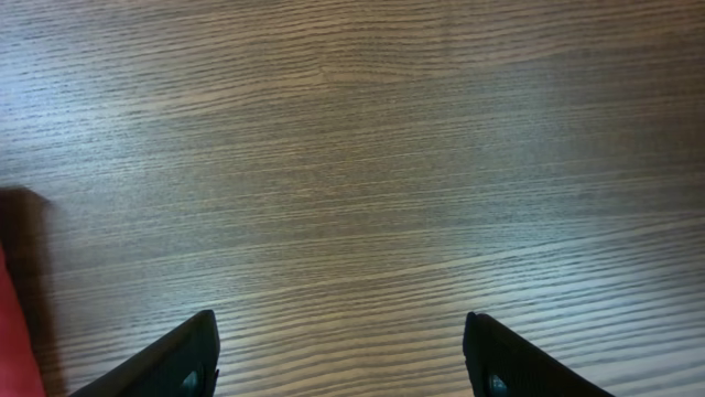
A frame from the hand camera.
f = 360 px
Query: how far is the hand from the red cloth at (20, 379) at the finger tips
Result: 0.248 metres
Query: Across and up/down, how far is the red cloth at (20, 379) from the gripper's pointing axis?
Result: left 0.202 metres, then down 0.121 metres
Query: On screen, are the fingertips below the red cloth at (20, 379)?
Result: no
